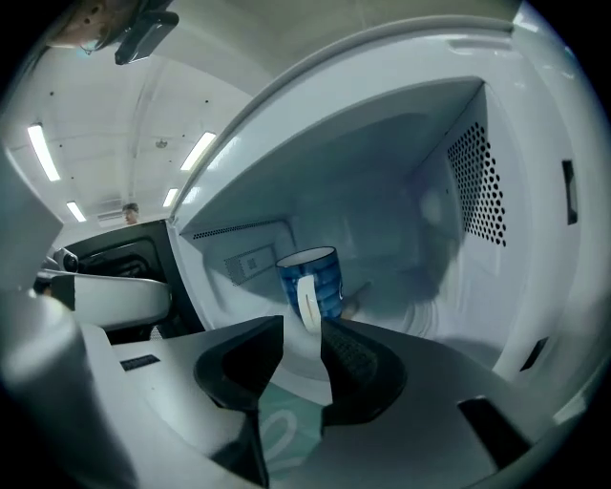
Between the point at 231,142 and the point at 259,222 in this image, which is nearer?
the point at 231,142

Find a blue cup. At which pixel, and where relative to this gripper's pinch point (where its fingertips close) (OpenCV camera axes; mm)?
(310, 278), offset (15, -20, 32)

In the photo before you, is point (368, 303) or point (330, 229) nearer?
point (368, 303)

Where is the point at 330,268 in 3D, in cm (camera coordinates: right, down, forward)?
(2.9, 2.5, 14.8)

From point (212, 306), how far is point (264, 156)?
0.220 meters

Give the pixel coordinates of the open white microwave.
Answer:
(459, 190)

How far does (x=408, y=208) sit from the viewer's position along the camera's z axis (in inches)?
9.12

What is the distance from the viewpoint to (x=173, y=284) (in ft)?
0.526

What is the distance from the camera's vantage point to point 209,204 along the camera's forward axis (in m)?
0.103

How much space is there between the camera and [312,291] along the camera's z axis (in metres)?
0.135

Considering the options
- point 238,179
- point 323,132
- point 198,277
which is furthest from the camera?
point 198,277

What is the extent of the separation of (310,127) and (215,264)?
22.6 cm

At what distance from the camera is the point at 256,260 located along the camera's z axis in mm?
294

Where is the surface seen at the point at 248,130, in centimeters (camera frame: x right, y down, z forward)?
(-2.8, -5.9, 6.1)

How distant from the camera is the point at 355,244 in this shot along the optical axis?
1.046ft

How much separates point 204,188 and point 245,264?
19.4cm

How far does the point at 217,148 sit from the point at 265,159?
43 mm

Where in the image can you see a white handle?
(308, 304)

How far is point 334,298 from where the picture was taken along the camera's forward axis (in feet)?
0.488

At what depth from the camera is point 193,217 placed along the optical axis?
12.1cm
